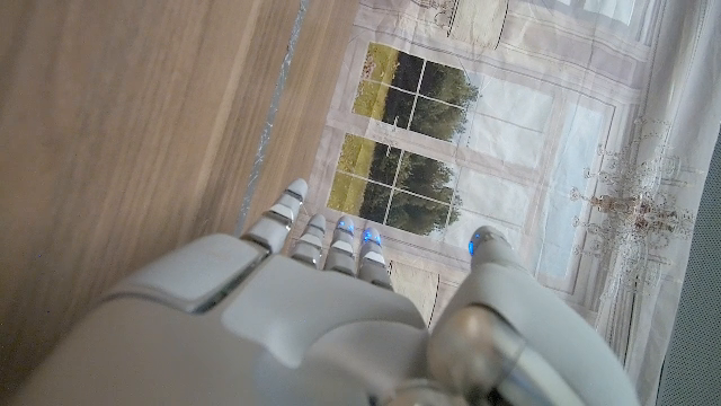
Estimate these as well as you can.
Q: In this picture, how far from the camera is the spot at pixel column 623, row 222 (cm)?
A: About 53.0 centimetres.
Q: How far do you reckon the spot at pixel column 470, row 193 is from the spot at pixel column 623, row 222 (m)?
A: About 0.329 metres.
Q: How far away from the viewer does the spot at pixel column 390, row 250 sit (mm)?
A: About 521 millimetres.
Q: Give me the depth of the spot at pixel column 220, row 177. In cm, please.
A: About 20.2 centimetres.
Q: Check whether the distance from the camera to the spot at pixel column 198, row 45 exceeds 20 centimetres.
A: No.
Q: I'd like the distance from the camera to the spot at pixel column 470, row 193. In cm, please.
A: About 53.1 centimetres.
